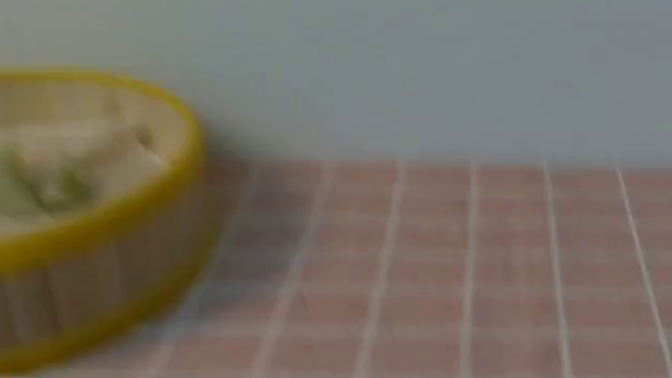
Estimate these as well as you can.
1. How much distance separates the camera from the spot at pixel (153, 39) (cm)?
64.8 cm
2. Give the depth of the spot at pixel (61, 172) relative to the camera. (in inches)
22.4 in
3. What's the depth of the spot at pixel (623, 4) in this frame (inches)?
23.3 in
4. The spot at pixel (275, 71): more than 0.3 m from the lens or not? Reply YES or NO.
YES
